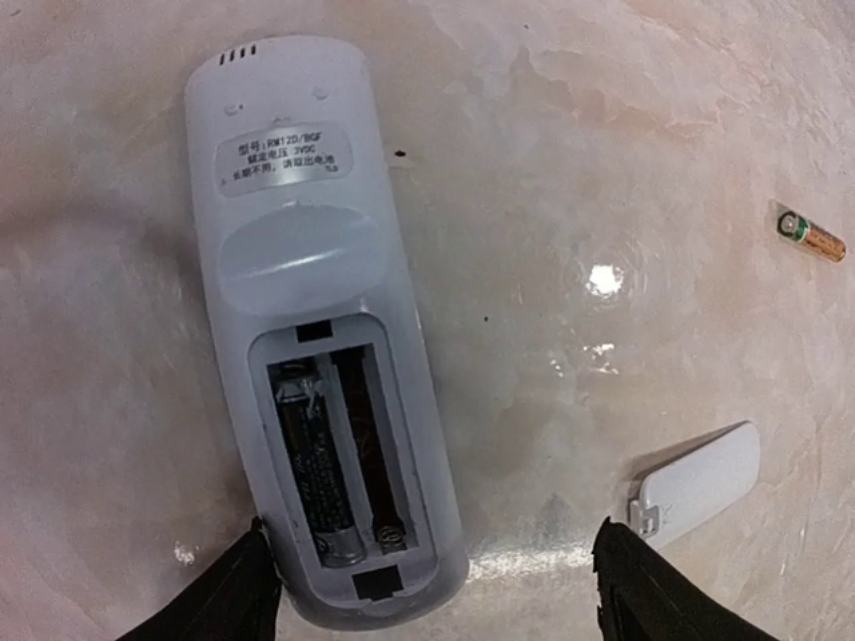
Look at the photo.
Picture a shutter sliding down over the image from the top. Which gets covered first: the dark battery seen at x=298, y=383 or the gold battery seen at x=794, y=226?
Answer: the gold battery
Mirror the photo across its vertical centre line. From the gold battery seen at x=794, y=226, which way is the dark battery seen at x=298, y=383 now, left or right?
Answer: right
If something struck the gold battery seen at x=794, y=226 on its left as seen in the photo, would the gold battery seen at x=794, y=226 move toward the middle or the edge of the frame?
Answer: the edge
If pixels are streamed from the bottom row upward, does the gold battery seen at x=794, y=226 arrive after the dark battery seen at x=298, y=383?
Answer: yes
